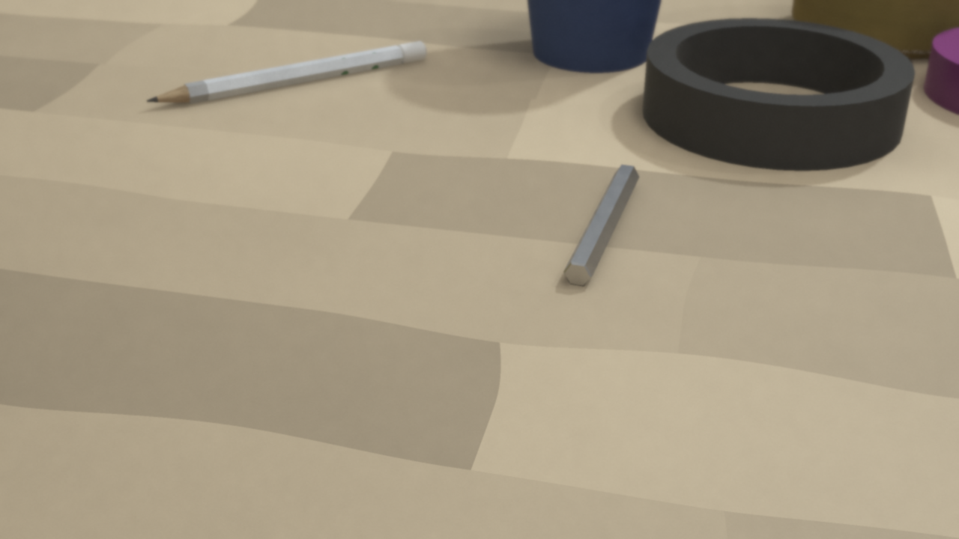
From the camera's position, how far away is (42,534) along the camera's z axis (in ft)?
0.798

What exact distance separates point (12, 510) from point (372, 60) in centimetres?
27.9

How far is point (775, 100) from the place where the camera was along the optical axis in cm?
39.6

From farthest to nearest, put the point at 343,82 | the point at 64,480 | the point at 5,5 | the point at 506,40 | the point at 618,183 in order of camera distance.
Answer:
the point at 5,5
the point at 506,40
the point at 343,82
the point at 618,183
the point at 64,480

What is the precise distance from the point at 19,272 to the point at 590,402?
0.173 m

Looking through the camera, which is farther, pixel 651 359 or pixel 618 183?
pixel 618 183

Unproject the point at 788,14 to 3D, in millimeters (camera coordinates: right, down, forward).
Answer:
(149, -123, 561)

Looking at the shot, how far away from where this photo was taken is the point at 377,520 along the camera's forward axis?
0.248 meters

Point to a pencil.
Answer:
(293, 73)

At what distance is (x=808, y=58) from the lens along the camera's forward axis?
1.534ft

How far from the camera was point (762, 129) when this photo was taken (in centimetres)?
39.9

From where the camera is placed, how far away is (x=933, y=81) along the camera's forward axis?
1.510ft

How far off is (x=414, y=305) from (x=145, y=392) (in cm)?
7.7

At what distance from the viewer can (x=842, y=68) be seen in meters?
0.458

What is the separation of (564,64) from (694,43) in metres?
0.057

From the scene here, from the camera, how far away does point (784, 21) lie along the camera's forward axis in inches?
18.61

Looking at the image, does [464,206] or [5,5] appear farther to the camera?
[5,5]

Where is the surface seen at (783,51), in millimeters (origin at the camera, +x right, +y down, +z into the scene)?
(123, -88, 471)
